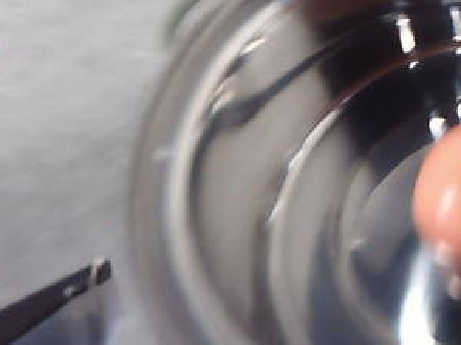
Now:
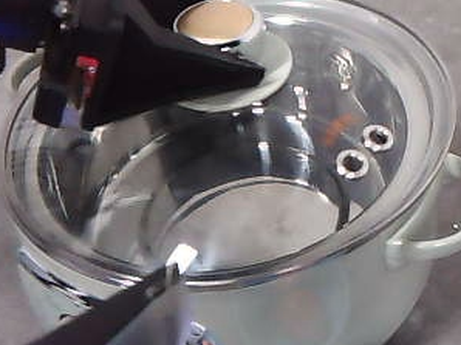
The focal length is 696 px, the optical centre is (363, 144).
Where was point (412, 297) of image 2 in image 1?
out of view
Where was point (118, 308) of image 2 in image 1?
on the gripper
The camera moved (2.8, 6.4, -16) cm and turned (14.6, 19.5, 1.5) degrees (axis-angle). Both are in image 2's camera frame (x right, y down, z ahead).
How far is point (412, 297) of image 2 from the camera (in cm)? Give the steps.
In image 1: out of view, so can't triangulate
Depth ≈ 40.4 cm
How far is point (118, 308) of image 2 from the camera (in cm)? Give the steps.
In image 1: it moves with the camera, so can't triangulate
Depth ≈ 10.5 cm
